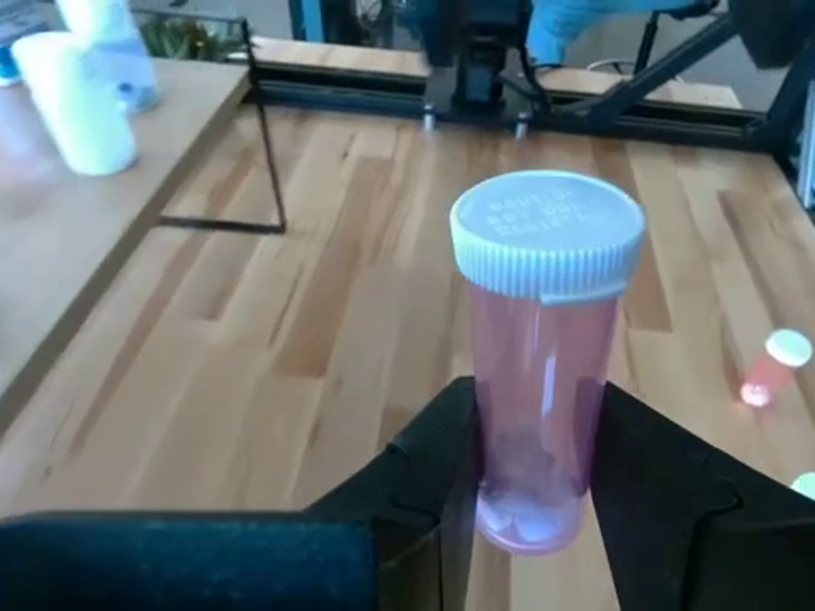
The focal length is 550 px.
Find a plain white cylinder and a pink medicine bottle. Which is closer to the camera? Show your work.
Plain white cylinder: at (85, 119), depth: about 26.7 cm
Pink medicine bottle: at (549, 228), depth: about 7.4 cm
Compare the depths: 7.4 < 26.7
Closer to the camera: pink medicine bottle
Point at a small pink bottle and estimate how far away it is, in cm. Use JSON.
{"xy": [786, 348], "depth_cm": 36.3}
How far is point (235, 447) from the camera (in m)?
0.346
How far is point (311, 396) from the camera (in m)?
0.377
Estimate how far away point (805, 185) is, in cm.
60.6
